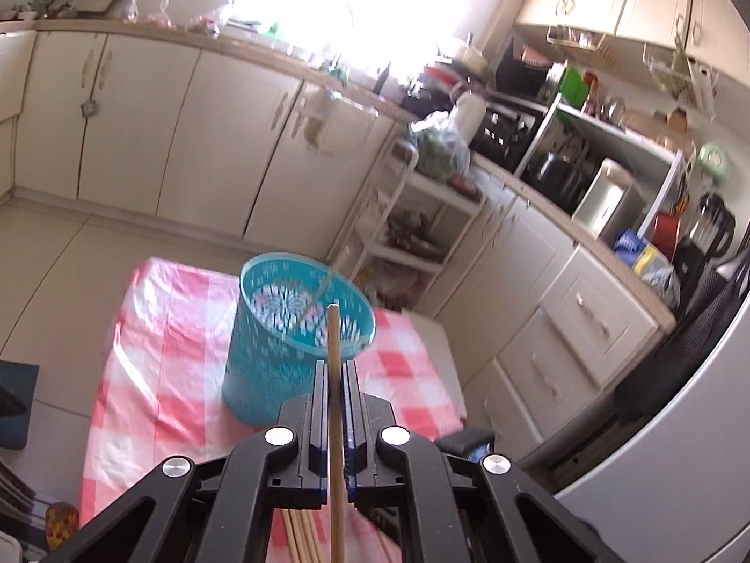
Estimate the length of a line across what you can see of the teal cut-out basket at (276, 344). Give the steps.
Actual size ≈ 15.9 cm
Edges: (225, 372), (341, 276)
Size in pixels = √((341 - 225)² + (372 - 276)²) = 151 px
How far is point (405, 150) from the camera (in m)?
1.017
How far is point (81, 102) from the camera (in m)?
0.792
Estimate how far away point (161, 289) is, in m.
0.430
